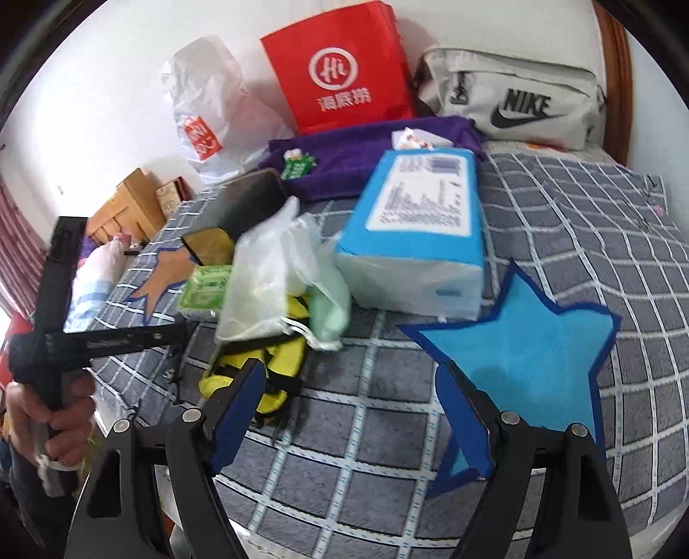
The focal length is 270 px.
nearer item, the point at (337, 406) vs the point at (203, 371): The point at (337, 406)
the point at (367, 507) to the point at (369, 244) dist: 150 millimeters
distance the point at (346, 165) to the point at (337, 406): 335 millimeters
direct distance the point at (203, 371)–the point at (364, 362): 138 millimeters
